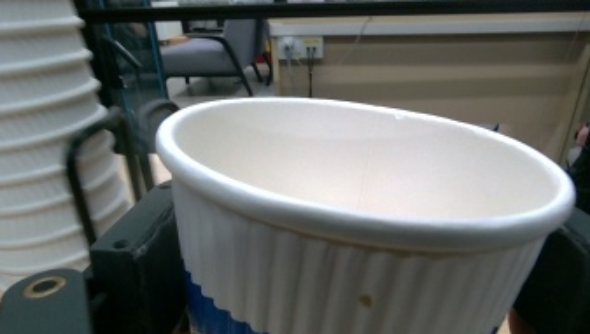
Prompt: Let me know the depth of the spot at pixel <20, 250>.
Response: 19.1 centimetres

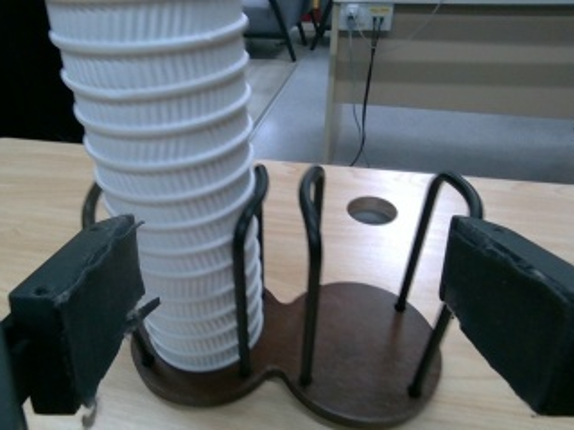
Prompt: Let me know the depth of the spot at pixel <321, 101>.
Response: 242.2 centimetres

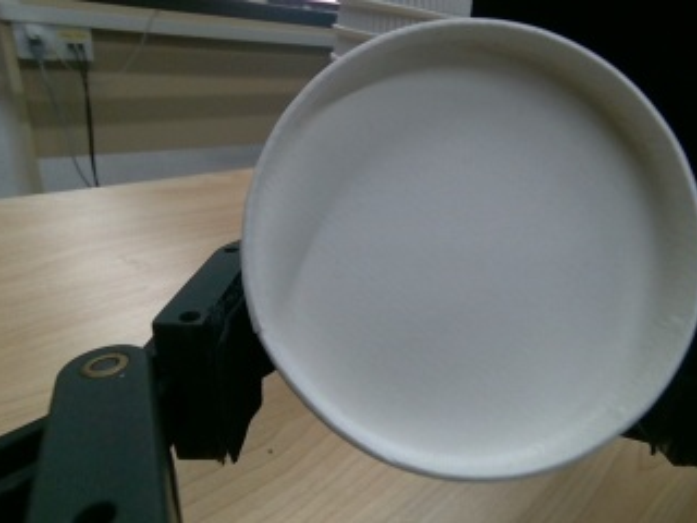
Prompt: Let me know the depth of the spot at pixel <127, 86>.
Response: 142.1 centimetres

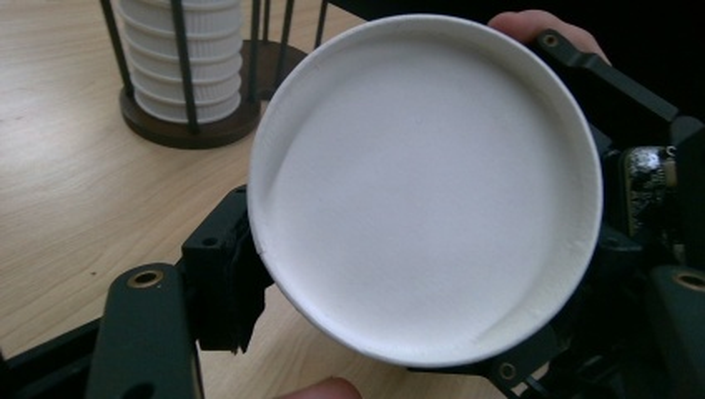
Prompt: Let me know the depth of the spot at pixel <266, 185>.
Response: 7.9 centimetres

